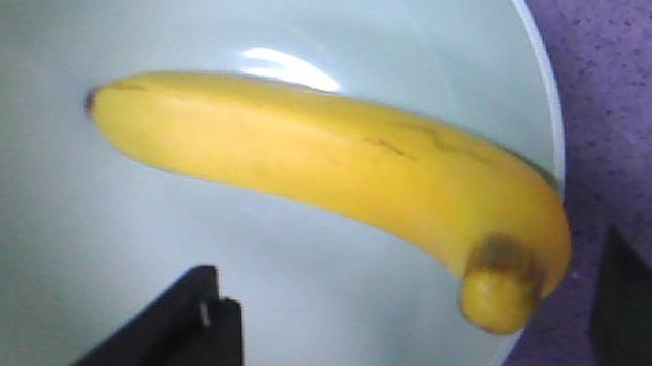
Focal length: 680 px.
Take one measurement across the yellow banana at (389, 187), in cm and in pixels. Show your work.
Physical size ≈ 16.2 cm
Edges: (153, 72), (563, 272)
Size in the image = √((563 - 153)² + (272 - 72)²) = 456 px
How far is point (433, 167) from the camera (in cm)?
21.3
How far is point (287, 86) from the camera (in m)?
0.254
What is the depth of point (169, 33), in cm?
26.8
